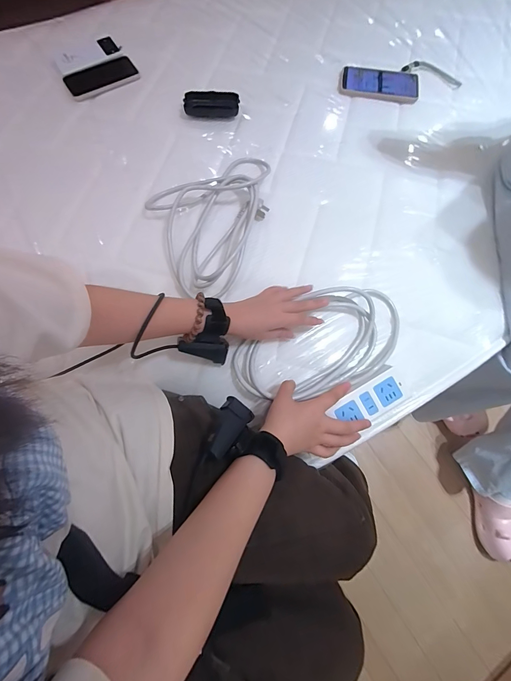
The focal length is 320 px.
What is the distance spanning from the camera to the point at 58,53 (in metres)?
0.645

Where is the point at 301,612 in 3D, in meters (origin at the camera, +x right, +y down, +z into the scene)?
(0.054, 0.333, 0.434)

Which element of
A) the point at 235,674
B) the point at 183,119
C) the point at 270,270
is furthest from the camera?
the point at 183,119

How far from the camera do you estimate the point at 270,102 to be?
2.121 ft

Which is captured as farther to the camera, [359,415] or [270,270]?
[270,270]

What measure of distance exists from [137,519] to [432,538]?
0.893 m

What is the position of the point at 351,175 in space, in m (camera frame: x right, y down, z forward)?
(0.187, -0.327, 0.606)

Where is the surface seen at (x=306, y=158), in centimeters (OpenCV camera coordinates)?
(10.0, -37.0, 61.2)

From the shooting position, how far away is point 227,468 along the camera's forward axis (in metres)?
0.375

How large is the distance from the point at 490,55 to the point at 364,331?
82.4cm

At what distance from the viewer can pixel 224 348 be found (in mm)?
472

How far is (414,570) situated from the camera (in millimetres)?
892

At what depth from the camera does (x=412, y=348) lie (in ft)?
1.742

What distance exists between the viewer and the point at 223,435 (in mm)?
385

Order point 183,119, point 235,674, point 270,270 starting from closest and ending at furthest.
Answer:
point 235,674, point 270,270, point 183,119

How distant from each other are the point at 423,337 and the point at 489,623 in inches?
34.72

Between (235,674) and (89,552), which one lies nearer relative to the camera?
(89,552)

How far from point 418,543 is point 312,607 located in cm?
62.6

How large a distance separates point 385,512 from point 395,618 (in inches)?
8.67

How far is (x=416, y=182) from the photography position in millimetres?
614

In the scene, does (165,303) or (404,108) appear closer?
(165,303)

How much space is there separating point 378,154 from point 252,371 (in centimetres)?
51.2

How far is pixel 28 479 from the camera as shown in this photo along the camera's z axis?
7.67 inches
